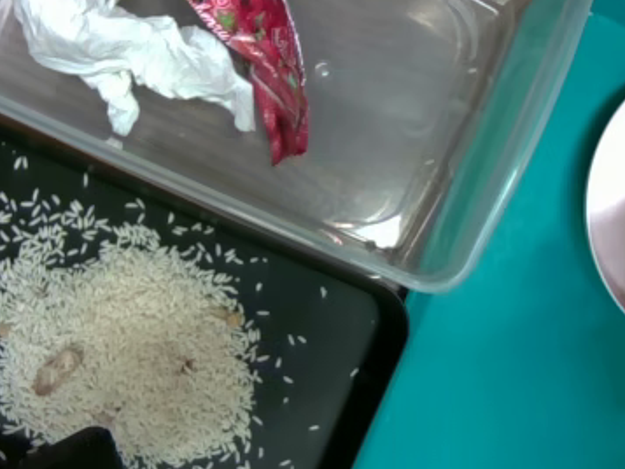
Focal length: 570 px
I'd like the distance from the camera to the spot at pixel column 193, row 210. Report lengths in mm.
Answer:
approximately 332mm
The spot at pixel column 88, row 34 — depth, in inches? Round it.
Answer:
approximately 11in
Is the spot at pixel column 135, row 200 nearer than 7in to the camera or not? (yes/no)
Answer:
no
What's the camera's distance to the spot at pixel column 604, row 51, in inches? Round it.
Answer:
approximately 13in
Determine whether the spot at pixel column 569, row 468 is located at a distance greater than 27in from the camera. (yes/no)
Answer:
no
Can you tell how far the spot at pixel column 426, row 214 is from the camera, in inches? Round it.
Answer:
approximately 13in
